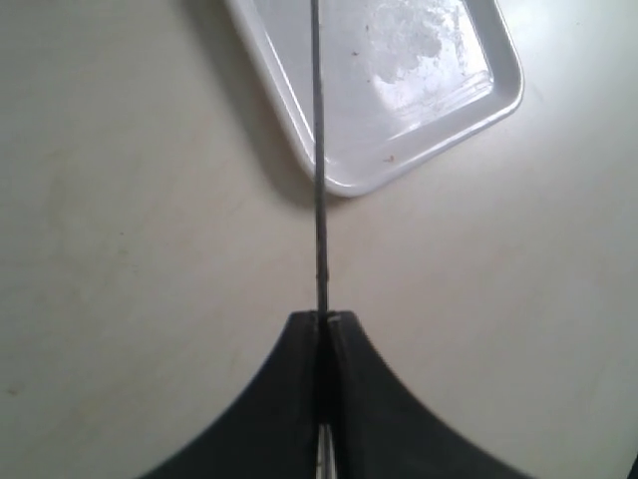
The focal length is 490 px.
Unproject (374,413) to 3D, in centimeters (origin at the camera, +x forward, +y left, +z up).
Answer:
(7.4, -0.9, -2.9)

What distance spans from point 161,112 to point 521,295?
0.243 metres

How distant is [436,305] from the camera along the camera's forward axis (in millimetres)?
274

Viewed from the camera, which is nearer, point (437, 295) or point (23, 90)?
point (23, 90)

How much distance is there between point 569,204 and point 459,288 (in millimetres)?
135

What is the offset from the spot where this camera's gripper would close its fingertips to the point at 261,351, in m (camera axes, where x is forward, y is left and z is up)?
(0.095, 0.026, -0.027)

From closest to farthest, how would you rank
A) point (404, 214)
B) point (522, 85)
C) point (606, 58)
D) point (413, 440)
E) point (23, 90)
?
point (413, 440) < point (23, 90) < point (404, 214) < point (522, 85) < point (606, 58)

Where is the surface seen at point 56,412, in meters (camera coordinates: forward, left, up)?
(0.170, 0.090, -0.067)

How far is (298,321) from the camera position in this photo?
0.355 feet

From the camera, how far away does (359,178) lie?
248 mm

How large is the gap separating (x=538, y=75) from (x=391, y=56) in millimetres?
144

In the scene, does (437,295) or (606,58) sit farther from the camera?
(606,58)

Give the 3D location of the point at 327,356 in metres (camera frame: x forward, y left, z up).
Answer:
(0.101, -0.002, -0.029)

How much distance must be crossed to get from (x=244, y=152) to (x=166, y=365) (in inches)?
3.78

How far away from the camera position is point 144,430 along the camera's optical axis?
0.184 meters

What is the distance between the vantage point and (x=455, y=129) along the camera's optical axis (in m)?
0.292

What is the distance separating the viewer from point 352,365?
89mm

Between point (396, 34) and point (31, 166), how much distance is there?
7.89 inches

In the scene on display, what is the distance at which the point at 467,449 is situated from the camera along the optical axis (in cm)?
6.4

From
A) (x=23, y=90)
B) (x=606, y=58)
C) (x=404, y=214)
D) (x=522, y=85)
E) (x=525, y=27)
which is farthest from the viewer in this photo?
(x=606, y=58)

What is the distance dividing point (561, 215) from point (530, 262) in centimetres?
5.3

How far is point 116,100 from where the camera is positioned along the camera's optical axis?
0.644 ft

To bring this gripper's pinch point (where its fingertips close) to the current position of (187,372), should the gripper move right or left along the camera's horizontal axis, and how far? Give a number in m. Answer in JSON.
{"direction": "left", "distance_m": 0.053}

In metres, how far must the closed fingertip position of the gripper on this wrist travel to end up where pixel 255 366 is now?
0.101

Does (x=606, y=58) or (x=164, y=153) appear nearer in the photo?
(x=164, y=153)

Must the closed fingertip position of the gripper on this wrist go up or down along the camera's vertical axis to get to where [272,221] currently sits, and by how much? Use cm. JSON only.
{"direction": "up", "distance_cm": 3.0}

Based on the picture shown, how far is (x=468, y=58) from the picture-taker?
315mm
